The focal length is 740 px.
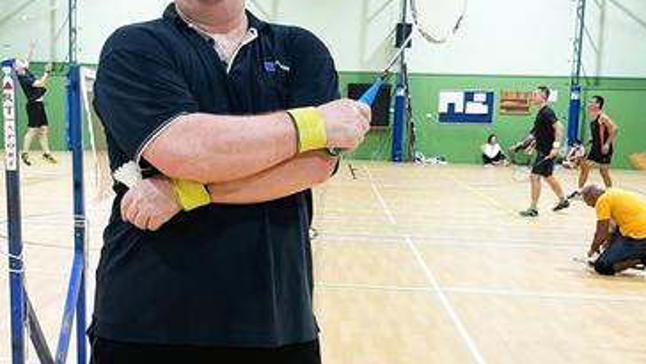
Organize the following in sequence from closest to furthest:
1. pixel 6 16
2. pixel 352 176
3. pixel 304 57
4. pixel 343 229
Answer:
1. pixel 304 57
2. pixel 343 229
3. pixel 352 176
4. pixel 6 16

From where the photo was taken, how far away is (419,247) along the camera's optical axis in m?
10.2

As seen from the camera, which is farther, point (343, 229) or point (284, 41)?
point (343, 229)

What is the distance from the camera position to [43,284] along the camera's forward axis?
23.6ft

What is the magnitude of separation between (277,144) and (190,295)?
1.36 feet

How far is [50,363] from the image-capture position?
3995mm

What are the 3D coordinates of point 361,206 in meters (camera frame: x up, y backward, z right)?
(-0.46, -13.86, 0.68)

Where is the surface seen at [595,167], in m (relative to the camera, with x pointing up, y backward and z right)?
(0.46, -25.33, 8.81)

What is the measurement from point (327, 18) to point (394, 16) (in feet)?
7.07

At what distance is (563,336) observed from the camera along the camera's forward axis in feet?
21.2

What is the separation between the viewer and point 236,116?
1772 mm

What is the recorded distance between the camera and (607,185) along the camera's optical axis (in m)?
14.1

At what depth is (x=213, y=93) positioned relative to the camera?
1845mm

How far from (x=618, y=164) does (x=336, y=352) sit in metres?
22.0

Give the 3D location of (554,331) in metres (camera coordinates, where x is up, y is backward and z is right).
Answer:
(-1.29, -6.61, 1.97)

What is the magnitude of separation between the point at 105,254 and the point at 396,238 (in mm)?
9079

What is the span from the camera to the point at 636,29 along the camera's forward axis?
24.4 meters

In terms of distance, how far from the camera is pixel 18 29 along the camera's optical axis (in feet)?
78.2

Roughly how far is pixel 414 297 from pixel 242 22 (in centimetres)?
584

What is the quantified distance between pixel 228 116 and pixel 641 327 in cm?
612

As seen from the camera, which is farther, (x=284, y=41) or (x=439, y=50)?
(x=439, y=50)

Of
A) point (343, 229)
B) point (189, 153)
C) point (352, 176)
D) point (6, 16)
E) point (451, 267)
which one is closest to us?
point (189, 153)

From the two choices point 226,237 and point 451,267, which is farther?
point 451,267
